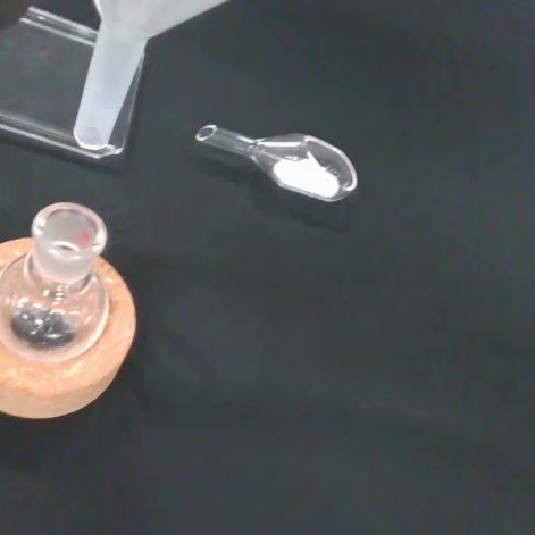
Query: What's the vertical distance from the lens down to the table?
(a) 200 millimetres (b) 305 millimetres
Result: (b) 305 millimetres
